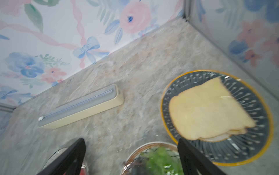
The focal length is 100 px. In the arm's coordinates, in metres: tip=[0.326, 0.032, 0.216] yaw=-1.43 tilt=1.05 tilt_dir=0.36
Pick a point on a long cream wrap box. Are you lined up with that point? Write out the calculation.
Long cream wrap box: at (81, 106)
Where the gripper would land, going straight down: (159, 148)
Error right in the image ≈ -0.254 m
Error up in the image ≈ 0.120 m
Image right, in the arm's axes = (cos(yaw), sin(yaw)) = (cos(-1.43), sin(-1.43)) = (0.140, -0.990)
Image up, in the arm's axes = (-sin(yaw), cos(yaw)) = (0.990, 0.140)
Move = error right × image right + error up × image up = -0.254 × (0.140, -0.990) + 0.120 × (0.990, 0.140) = (0.083, 0.268) m
Target = tip + move = (0.326, 0.032) + (0.083, 0.268) = (0.409, 0.300) m
Distance to move = √(0.083² + 0.268²) = 0.281 m
Lined up (within 0.02 m)? 0.281 ≥ 0.02, so no
